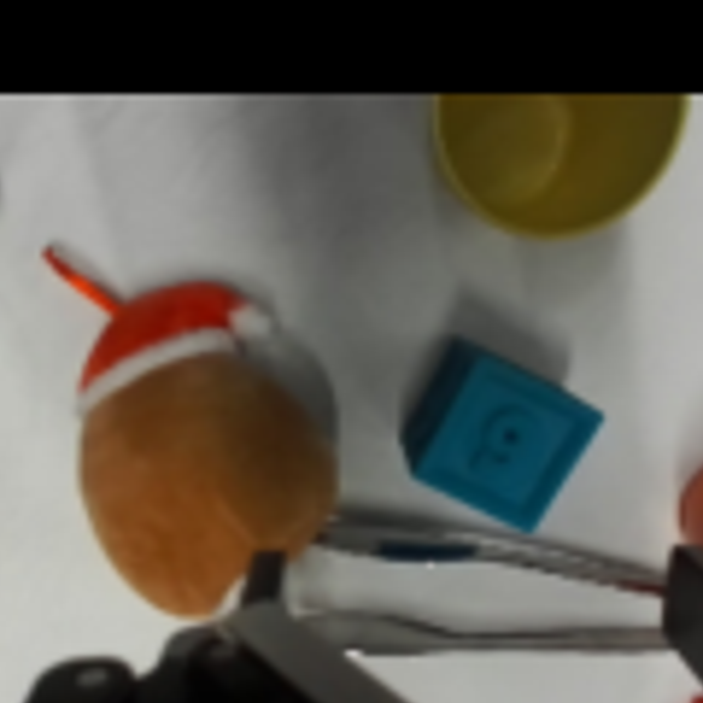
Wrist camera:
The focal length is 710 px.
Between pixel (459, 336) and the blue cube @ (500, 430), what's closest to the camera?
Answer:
blue cube @ (500, 430)
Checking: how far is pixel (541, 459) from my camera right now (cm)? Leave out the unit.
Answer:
27.4
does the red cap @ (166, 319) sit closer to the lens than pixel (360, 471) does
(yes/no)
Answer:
Yes
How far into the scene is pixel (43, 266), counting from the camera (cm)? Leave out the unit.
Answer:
31.1
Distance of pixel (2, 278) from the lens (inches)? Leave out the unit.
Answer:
12.3
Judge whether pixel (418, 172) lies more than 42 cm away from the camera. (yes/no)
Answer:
No
